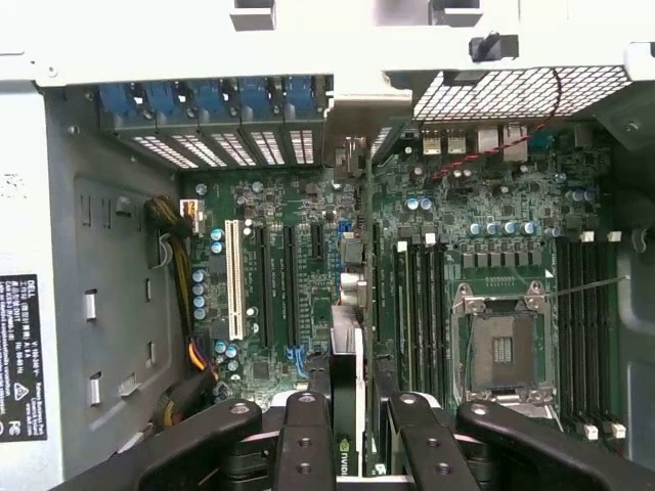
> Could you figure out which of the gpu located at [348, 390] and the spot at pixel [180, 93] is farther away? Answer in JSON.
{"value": "spot at pixel [180, 93]"}
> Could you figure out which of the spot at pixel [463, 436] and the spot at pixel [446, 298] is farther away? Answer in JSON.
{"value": "spot at pixel [446, 298]"}
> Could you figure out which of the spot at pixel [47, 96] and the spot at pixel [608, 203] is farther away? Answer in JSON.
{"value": "spot at pixel [608, 203]"}
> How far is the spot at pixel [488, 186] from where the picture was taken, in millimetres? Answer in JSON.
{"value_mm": 302}
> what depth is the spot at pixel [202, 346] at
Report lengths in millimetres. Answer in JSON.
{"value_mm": 276}
